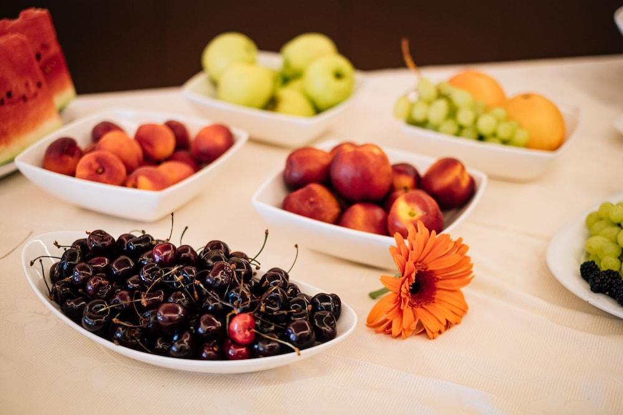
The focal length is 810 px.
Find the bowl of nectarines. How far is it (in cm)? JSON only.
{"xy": [364, 197], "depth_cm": 89.1}
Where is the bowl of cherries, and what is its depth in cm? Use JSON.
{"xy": [181, 302], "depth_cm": 71.4}
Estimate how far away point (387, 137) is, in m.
1.164
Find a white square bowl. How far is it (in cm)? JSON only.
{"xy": [121, 194], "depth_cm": 88.6}
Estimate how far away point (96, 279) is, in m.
0.737
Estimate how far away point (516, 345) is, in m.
0.792
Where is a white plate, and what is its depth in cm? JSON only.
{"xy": [161, 360], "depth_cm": 70.7}
